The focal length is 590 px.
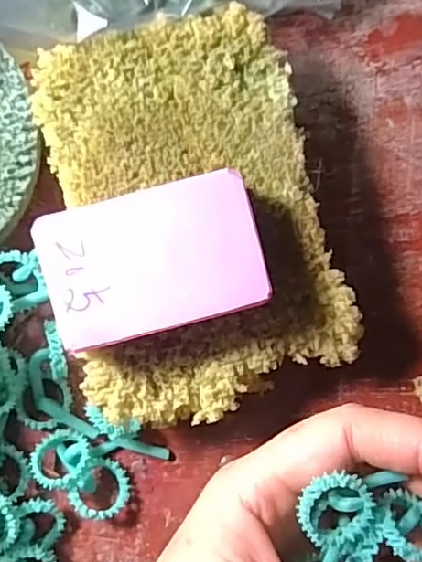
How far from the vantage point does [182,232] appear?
0.19 metres

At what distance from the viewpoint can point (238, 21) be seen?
226mm

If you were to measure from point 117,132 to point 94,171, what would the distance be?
16 mm

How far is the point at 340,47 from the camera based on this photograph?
26.8 cm

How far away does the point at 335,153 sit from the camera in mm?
259

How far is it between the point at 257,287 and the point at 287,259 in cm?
2.7

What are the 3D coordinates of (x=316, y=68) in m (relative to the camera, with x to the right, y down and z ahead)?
(0.045, -0.089, 0.266)

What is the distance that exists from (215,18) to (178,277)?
101mm

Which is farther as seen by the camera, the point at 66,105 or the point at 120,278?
the point at 66,105

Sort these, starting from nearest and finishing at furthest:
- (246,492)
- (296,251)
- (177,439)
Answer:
(246,492)
(296,251)
(177,439)

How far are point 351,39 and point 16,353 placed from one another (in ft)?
0.64

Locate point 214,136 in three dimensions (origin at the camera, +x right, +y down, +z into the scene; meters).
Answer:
(0.001, -0.049, 0.213)

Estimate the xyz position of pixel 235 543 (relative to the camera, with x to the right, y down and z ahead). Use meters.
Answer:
(0.007, 0.076, 0.163)

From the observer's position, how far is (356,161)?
258 mm

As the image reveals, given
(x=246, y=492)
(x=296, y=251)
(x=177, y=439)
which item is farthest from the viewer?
(x=177, y=439)

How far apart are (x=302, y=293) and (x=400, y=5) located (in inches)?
5.84

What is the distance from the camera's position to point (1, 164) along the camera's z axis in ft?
0.76

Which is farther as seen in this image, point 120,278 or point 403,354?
point 403,354

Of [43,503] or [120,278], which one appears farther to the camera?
[43,503]

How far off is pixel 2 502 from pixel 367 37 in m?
0.24

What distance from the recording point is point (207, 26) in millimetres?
225

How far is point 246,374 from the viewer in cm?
20.8

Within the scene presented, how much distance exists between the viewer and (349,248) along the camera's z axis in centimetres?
24.9
